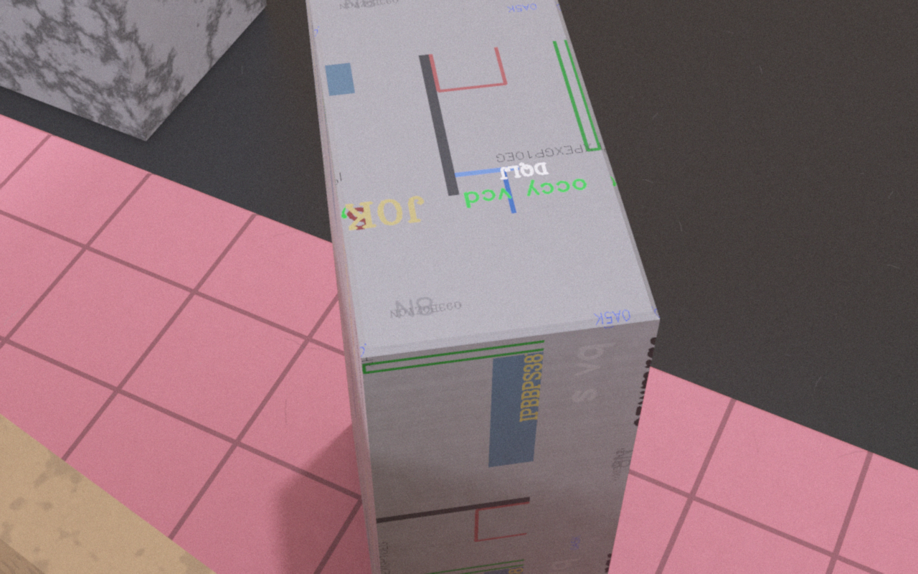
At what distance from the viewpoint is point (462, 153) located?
18.4 cm

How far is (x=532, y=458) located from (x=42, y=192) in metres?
0.257

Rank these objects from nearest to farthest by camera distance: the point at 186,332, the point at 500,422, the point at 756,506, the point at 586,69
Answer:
the point at 500,422 → the point at 756,506 → the point at 186,332 → the point at 586,69

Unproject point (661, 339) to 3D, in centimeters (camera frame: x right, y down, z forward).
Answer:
(20.7, 5.3, 136.5)

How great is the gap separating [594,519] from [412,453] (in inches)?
1.53

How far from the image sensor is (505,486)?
0.194m

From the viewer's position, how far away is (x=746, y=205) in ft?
4.852

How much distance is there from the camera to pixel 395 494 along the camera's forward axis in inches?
7.52

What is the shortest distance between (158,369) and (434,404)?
0.203m

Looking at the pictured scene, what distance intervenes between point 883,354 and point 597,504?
1222mm

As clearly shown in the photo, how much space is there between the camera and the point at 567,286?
0.170 meters

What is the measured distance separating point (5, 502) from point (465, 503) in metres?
0.073

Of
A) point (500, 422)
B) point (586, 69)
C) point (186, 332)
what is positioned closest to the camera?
point (500, 422)

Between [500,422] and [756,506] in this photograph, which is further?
[756,506]

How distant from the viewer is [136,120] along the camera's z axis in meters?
1.508

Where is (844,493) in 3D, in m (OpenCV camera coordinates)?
(0.098, 0.053, 0.339)

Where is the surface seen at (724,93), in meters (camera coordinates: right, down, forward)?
(0.316, -0.230, 1.590)

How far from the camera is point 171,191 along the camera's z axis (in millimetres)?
402

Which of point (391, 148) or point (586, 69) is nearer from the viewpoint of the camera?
point (391, 148)

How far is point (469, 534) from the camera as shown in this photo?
20.4 centimetres

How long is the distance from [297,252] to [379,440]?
0.214 meters

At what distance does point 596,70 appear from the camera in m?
1.613
